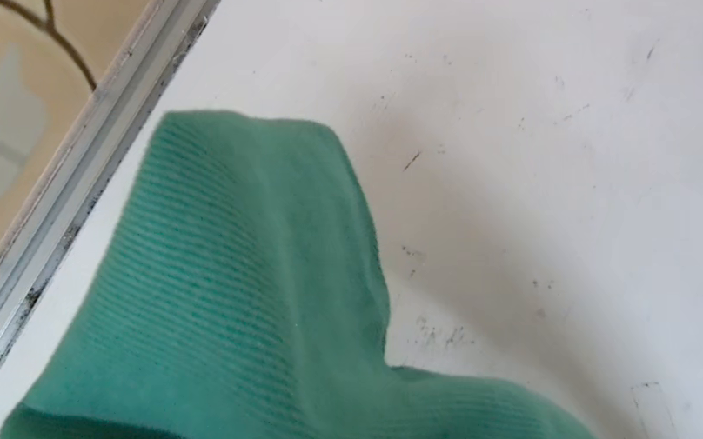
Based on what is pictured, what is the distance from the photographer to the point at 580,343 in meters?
0.27

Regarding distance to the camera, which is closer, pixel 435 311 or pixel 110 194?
pixel 435 311

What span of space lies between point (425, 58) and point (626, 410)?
186mm

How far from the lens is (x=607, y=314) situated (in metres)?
0.27

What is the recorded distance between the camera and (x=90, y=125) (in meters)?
0.38

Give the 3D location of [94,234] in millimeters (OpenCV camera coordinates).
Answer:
(-143, 8, 314)

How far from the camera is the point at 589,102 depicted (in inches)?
11.72

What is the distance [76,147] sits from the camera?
379mm

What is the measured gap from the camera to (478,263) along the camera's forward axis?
0.28m

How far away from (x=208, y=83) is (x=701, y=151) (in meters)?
0.25

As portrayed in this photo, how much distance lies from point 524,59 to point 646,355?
0.479 feet

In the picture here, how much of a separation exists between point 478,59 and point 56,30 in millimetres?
245

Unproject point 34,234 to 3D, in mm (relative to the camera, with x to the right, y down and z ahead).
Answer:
(-210, 9, 372)

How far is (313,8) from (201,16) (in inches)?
3.10

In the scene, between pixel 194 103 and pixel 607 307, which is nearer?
pixel 607 307

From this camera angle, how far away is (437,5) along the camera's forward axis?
32.2 centimetres

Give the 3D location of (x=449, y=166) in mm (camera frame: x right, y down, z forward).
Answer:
(49, -25, 298)

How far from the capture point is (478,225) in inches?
11.38

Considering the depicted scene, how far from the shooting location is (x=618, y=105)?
29.5cm

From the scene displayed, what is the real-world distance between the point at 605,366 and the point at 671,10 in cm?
17.0

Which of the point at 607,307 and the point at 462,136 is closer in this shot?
the point at 607,307
